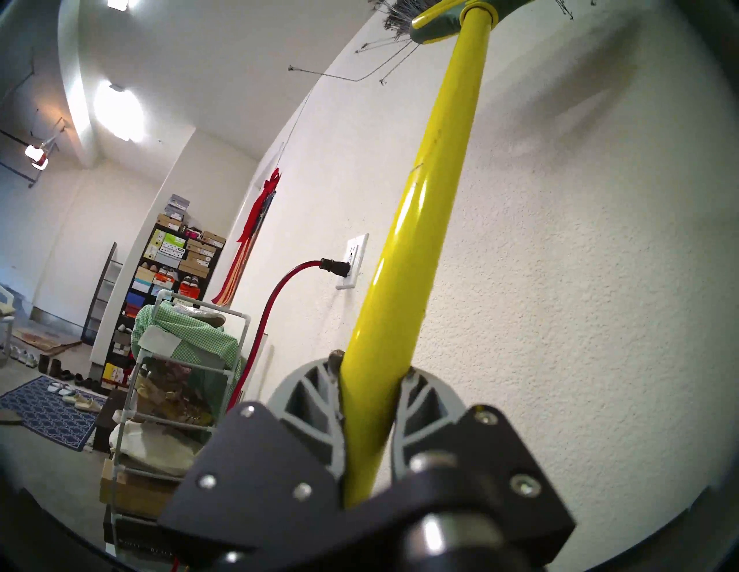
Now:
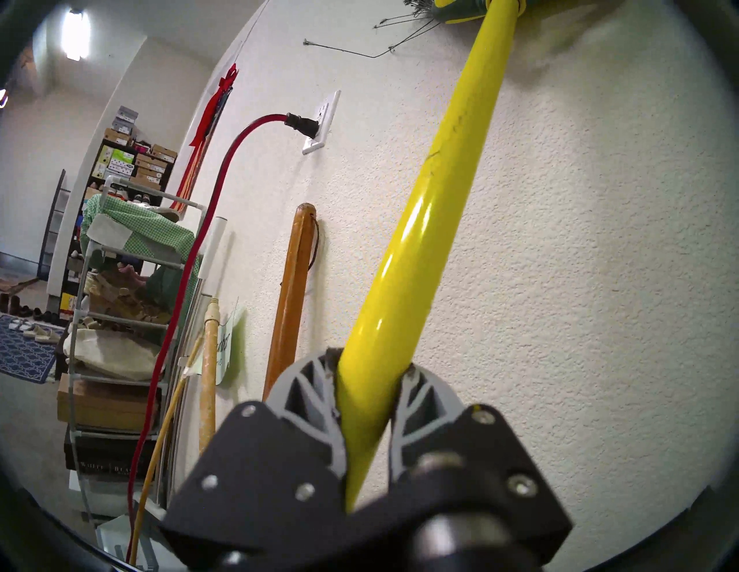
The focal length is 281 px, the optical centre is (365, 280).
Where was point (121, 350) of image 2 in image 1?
[163, 446]
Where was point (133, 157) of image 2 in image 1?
[184, 242]
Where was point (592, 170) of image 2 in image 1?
[593, 384]
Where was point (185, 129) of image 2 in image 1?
[233, 218]
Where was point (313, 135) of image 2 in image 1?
[345, 275]
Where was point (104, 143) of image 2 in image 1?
[157, 227]
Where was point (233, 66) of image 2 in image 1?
[276, 170]
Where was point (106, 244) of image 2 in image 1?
[156, 351]
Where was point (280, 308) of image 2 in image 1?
hidden
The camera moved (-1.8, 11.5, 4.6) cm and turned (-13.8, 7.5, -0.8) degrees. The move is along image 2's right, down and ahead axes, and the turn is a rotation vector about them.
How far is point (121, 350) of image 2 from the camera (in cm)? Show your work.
Match in image 1: (163, 446)
Lens distortion: too large to triangulate
Estimated depth ≈ 68.9 cm
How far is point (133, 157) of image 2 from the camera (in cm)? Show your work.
Match in image 1: (184, 242)
Lens distortion: too large to triangulate
Estimated depth ≈ 234.2 cm
